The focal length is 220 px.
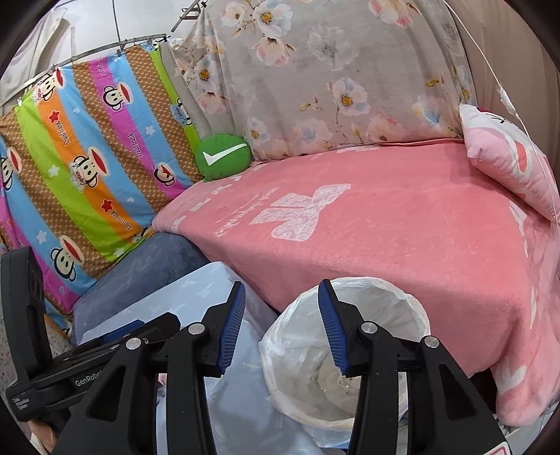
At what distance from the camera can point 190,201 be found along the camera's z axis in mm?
1065

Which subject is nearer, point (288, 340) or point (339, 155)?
point (288, 340)

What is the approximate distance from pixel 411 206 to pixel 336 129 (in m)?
0.62

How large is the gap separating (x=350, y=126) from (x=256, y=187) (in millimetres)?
496

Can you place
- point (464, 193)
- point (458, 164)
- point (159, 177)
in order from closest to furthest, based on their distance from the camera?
point (464, 193) < point (458, 164) < point (159, 177)

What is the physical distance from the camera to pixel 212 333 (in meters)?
0.08

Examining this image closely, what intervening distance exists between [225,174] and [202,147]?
0.797 feet

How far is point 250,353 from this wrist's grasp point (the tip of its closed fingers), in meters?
0.25

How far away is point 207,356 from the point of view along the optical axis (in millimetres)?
69

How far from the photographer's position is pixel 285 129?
1.03m

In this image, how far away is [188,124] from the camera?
1.16 metres

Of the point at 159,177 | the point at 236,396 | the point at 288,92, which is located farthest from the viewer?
the point at 159,177

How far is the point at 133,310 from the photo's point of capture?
51.6 centimetres

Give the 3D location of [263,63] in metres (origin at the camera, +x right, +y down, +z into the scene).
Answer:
(-0.088, -0.816, 0.790)

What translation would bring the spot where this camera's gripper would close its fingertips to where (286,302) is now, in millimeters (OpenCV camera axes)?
(12, 135, 411)

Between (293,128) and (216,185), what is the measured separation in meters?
0.50

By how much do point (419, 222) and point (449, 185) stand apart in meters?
0.18

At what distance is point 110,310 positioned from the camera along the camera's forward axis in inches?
23.37

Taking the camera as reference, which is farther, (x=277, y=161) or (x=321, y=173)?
(x=277, y=161)

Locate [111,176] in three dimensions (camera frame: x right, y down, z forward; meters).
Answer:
(-0.862, -0.299, 0.823)

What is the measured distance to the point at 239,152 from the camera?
4.087 feet

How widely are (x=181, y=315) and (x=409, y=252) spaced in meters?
0.49

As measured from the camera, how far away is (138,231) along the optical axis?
101.3cm

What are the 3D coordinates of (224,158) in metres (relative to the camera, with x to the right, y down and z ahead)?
(-0.343, -0.466, 1.226)

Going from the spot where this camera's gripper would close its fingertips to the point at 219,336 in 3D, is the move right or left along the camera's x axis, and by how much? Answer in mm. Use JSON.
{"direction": "left", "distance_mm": 26}

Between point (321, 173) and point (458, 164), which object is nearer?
point (458, 164)

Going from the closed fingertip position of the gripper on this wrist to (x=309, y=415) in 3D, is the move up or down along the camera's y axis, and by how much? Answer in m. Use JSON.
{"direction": "down", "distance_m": 0.181}
